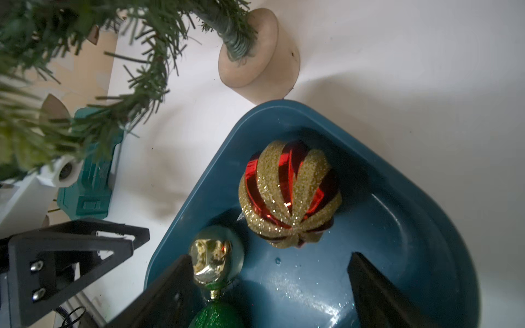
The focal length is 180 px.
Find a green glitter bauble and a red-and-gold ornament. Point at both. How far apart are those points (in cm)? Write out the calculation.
Green glitter bauble: pixel (217, 316), depth ~ 17.7 cm
Red-and-gold ornament: pixel (288, 186), depth ~ 11.7 cm
Offset in the image plane ~ 13.9 cm
Depth offset = 17.7 - 11.7 = 6.0 cm
Straight-line distance = sqrt(offset in the image plane**2 + depth offset**2) = sqrt(13.9**2 + 6.0**2) = 15.1 cm
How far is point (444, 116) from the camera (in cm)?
13.3
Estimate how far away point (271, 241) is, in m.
0.124
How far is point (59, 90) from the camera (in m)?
0.527
